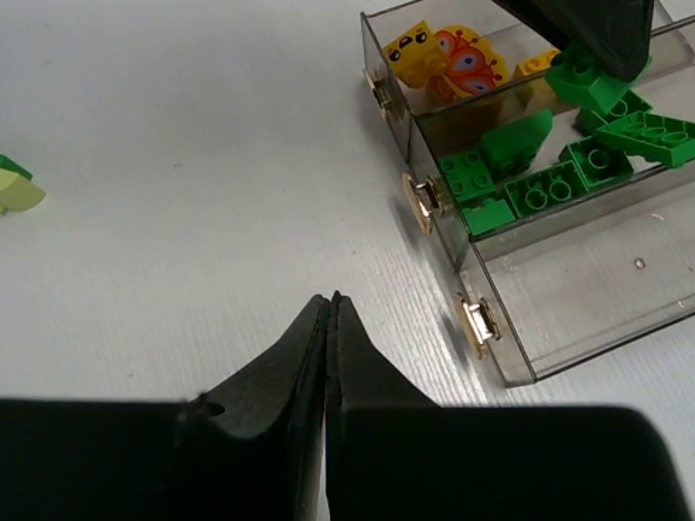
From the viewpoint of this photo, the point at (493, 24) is 39 centimetres away.
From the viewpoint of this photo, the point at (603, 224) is 36 centimetres away.
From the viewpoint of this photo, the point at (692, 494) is 31 centimetres away.
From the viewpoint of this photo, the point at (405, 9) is 34 centimetres away.
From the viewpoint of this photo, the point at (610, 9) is 21 centimetres away.
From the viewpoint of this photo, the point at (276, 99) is 40 centimetres away.
